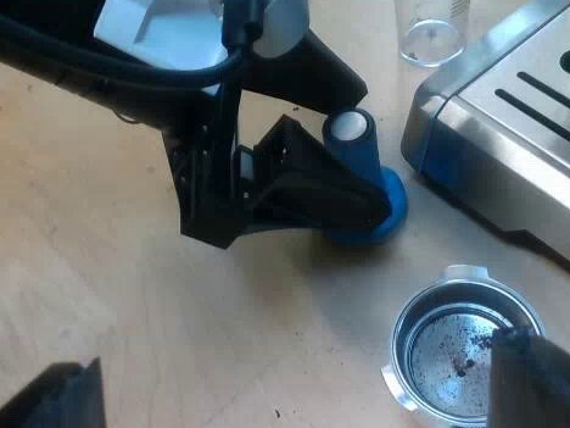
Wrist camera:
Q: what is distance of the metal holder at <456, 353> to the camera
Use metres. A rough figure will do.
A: 0.30 metres
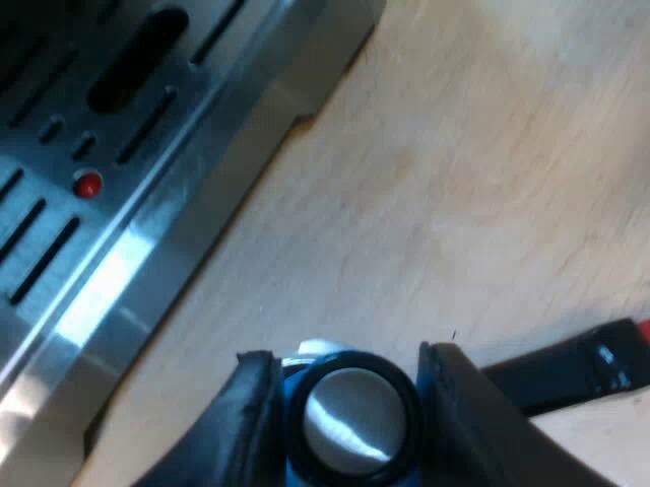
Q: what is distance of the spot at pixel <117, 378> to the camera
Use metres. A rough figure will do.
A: 0.23 metres
